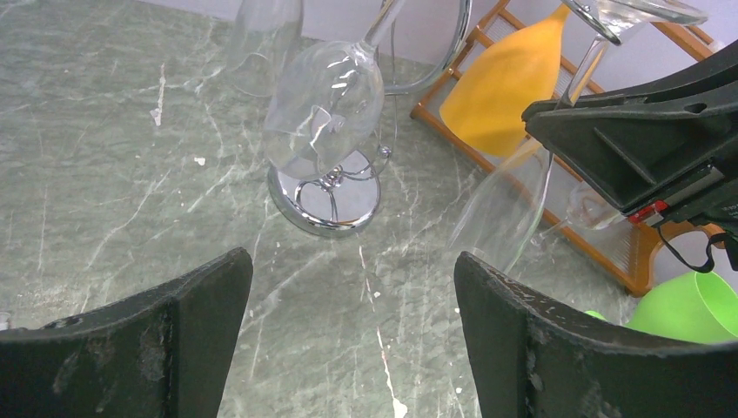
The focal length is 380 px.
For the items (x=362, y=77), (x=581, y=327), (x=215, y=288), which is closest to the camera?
(x=581, y=327)

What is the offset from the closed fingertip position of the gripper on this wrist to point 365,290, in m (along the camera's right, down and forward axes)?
(0.003, 0.075, 0.290)

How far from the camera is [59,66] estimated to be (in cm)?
42.2

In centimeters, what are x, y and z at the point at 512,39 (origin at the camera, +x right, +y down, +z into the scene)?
(12.1, -14.4, 31.2)

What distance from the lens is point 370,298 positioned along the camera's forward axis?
1.437 feet

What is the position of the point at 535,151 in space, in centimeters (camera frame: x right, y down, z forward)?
(10.7, -3.9, 23.9)

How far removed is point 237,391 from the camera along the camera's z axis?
1.109 feet

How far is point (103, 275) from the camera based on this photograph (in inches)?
13.37

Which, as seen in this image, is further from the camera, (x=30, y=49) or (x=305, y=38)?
(x=305, y=38)

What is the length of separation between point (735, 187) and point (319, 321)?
0.345 m

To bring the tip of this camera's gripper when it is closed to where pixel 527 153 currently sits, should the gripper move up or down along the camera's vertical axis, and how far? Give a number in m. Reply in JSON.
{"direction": "up", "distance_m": 0.055}

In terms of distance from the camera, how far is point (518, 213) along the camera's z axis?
256 millimetres

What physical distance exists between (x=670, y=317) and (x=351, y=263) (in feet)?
1.274

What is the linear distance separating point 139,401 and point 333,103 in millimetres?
218

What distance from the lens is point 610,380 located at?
54mm

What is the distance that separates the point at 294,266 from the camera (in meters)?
0.420

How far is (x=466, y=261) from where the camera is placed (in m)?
0.133

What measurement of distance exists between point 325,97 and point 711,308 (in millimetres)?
525

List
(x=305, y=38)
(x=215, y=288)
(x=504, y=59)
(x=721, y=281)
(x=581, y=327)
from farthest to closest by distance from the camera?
(x=305, y=38), (x=721, y=281), (x=504, y=59), (x=215, y=288), (x=581, y=327)

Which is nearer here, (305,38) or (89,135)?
(89,135)

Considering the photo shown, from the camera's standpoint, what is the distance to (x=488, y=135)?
0.338 metres

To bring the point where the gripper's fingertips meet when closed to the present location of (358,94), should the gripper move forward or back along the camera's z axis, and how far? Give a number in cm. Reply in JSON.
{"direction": "forward", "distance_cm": 10.7}

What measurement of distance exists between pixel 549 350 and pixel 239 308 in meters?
0.102

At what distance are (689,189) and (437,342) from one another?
0.306 metres

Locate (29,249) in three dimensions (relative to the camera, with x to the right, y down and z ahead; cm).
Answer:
(-29.8, 3.3, 32.6)

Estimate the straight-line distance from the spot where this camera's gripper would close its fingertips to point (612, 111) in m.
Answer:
0.167

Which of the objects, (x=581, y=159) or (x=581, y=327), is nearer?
(x=581, y=327)
